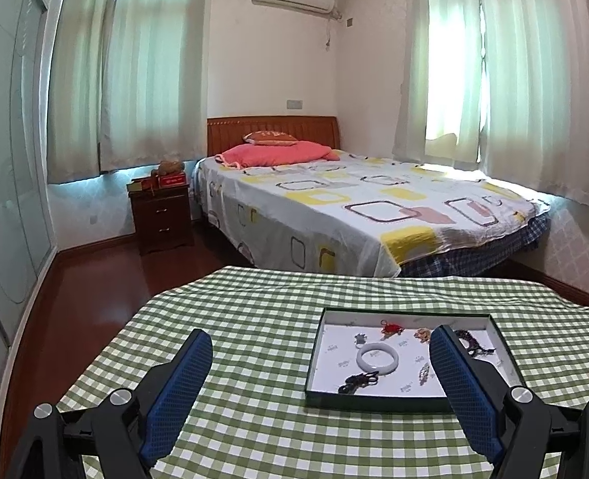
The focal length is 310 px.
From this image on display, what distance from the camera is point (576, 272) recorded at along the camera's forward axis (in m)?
1.301

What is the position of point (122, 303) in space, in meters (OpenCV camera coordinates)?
(-0.993, 0.350, 1.555)

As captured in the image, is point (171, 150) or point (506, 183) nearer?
point (506, 183)

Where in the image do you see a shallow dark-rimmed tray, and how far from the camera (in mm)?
[353,399], 362 mm

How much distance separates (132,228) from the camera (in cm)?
238.9

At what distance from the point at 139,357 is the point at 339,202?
88.1 cm

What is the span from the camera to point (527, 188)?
1.521 metres

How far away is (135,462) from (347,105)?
3.226 meters

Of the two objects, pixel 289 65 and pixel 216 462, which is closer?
pixel 216 462

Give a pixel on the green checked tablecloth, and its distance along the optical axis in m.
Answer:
(297, 468), 0.295 m

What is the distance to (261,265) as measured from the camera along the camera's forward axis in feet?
4.935

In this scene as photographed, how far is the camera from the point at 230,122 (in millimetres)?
2527

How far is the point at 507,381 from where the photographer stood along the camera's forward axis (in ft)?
1.234

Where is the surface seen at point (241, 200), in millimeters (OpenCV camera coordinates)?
(-279, -201, 1596)

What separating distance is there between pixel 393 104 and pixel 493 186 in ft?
4.014

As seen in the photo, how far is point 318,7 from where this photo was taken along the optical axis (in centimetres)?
245.9

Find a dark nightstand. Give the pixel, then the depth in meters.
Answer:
(162, 214), 2.148 meters

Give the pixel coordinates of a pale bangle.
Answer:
(377, 356)

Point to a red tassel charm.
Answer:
(391, 327)

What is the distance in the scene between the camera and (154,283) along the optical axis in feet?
5.802

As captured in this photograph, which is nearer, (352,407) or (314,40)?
(352,407)

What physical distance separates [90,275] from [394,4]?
3.262 meters

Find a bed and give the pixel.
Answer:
(358, 209)
